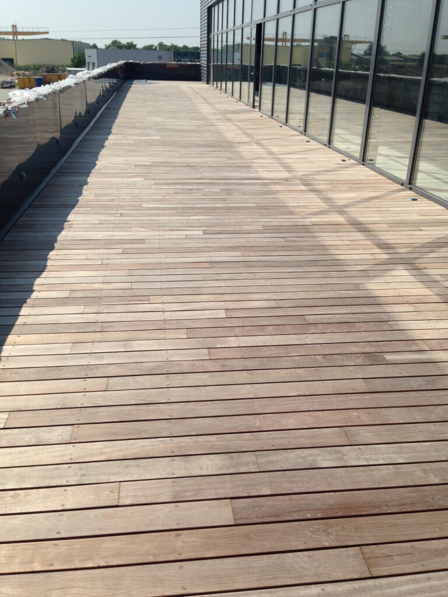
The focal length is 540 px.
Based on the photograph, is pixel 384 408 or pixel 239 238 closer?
pixel 384 408

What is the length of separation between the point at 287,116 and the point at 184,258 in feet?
26.2

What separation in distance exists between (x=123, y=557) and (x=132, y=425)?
64 centimetres

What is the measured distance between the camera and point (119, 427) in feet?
7.34

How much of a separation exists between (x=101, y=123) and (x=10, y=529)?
10.3m

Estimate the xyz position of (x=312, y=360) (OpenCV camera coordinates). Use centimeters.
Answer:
(45, 32, 276)

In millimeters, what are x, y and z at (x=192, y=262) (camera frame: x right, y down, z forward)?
(-234, -264, 3975)

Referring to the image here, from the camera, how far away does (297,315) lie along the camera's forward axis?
3225mm

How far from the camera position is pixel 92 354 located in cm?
276

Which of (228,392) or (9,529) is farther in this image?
(228,392)

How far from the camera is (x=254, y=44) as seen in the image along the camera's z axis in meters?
13.4

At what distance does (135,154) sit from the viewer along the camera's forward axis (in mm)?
7859

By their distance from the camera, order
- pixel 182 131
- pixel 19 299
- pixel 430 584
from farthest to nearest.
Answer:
pixel 182 131 → pixel 19 299 → pixel 430 584

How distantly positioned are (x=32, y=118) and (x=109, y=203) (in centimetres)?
133

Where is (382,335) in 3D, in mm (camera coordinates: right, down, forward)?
(883, 207, 3010)

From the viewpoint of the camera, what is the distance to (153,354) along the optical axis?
2.77m

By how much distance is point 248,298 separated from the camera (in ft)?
11.2

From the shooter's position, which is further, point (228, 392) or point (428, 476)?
point (228, 392)

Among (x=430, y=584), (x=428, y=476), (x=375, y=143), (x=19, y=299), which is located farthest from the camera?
(x=375, y=143)

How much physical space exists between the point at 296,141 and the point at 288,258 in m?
5.75

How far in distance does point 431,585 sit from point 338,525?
0.32m

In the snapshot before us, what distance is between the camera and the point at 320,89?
9.00m

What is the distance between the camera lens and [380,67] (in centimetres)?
679
